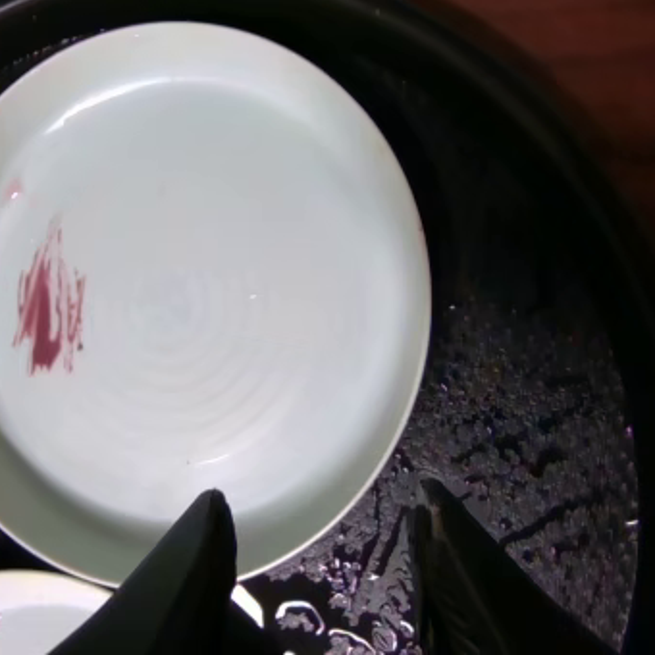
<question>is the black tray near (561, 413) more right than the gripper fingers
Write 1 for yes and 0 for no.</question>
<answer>1</answer>
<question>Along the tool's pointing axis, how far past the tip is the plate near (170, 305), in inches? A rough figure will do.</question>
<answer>Roughly 5 in.</answer>
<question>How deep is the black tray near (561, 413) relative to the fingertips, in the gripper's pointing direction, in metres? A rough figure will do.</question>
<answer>Roughly 0.09 m.</answer>
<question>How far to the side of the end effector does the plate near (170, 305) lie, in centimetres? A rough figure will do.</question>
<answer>5 cm to the left.</answer>
